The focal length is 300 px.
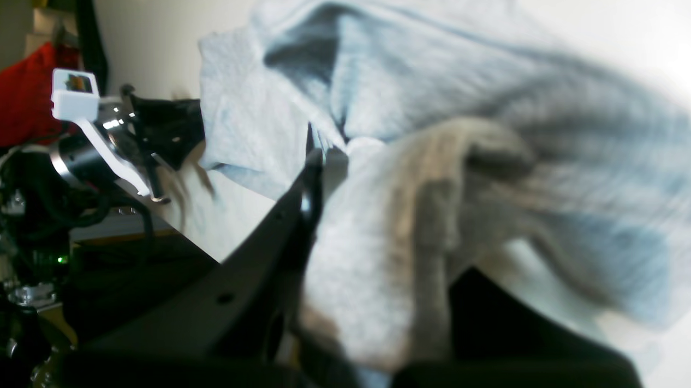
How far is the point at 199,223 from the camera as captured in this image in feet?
1.364

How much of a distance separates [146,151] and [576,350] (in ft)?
1.294

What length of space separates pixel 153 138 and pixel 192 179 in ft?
0.299

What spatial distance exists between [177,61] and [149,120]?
14.1 centimetres

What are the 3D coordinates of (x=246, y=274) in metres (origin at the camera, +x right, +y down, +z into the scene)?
(-0.021, 0.017, 0.064)

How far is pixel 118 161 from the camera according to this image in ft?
1.080

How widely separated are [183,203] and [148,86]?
0.731ft

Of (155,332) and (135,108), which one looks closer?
(155,332)

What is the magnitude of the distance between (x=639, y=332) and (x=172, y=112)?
426 mm

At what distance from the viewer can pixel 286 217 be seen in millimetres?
83

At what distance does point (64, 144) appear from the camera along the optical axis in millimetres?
338

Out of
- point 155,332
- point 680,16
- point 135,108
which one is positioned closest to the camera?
point 155,332

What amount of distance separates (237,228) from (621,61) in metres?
0.346

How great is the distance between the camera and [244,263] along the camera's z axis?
67 mm

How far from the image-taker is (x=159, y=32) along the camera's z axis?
0.460 m

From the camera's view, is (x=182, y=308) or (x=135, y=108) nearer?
(x=182, y=308)

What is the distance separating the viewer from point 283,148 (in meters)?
0.258

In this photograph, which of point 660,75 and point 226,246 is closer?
point 660,75

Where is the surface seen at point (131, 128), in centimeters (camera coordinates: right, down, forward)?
(-23.3, -7.1, 32.6)

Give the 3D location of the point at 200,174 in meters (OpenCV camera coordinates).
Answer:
(-0.194, -0.026, 0.401)

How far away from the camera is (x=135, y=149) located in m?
0.330

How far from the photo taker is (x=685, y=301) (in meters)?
0.116

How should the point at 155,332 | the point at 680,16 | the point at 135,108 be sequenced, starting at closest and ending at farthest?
the point at 155,332
the point at 680,16
the point at 135,108
